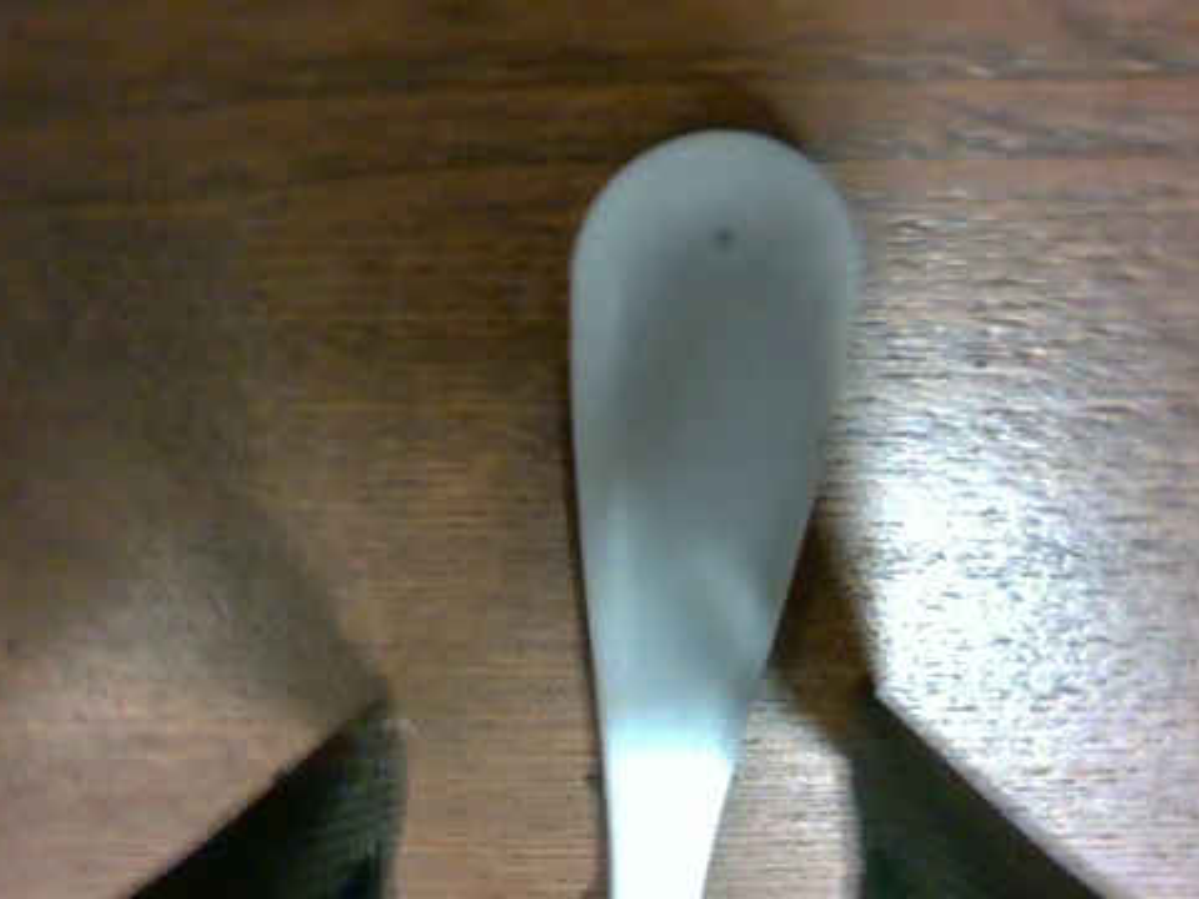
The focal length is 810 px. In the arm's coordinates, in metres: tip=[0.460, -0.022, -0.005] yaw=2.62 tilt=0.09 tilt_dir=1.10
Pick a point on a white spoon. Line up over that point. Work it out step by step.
White spoon: at (715, 250)
Where the gripper would land: (597, 744)
Gap right in the image ≈ 0.010 m
Gap up in the image ≈ 0.060 m
Image right, in the arm's axes = (cos(yaw), sin(yaw)) = (cos(2.62), sin(2.62)) = (-0.867, 0.498)
Image up, in the arm's axes = (-sin(yaw), cos(yaw)) = (-0.498, -0.867)
Move = gap right × image right + gap up × image up = 0.010 × (-0.867, 0.498) + 0.060 × (-0.498, -0.867) = (-0.039, -0.047) m
New position = tip + move = (0.460, -0.022) + (-0.039, -0.047) = (0.421, -0.069) m
Length of the move = √((-0.039)² + (-0.047)²) = 0.061 m
Lined up already (within 0.02 m)? 0.061 ≥ 0.02, so no
